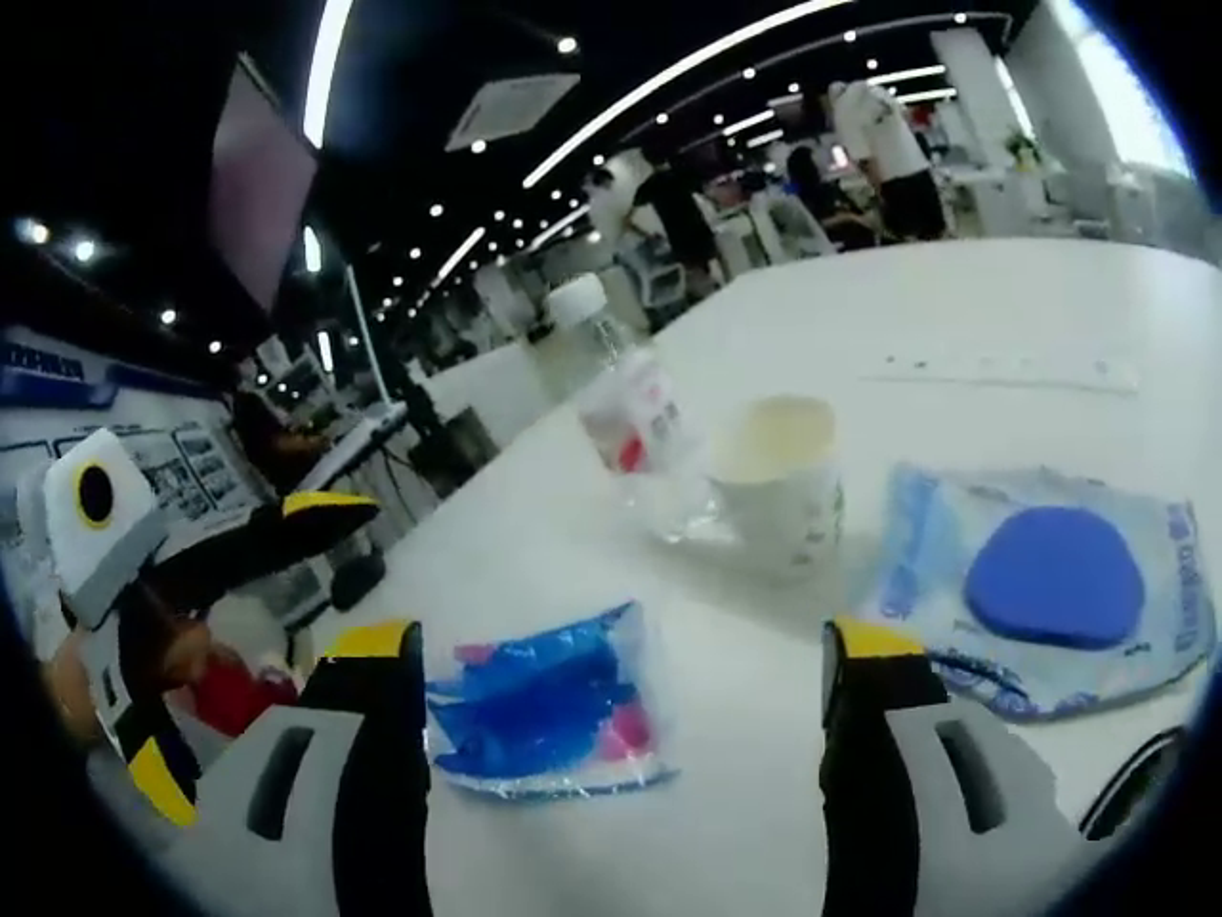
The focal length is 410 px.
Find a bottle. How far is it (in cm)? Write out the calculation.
Pixel: (638, 430)
Endpoints: (587, 431), (671, 385)
Span in the image = sqrt((671 - 587)^2 + (431 - 385)^2) = 96 px
Physical span ≈ 5.4 cm
Depth = focal length * physical span / span in the image = 410 * 5.4 / 96 = 23.1 cm
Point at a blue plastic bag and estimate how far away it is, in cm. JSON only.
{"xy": [545, 715], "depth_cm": 16.3}
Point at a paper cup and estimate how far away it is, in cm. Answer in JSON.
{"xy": [774, 472], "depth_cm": 15.7}
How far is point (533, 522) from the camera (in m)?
0.37
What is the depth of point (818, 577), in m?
0.19
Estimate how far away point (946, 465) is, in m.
0.19
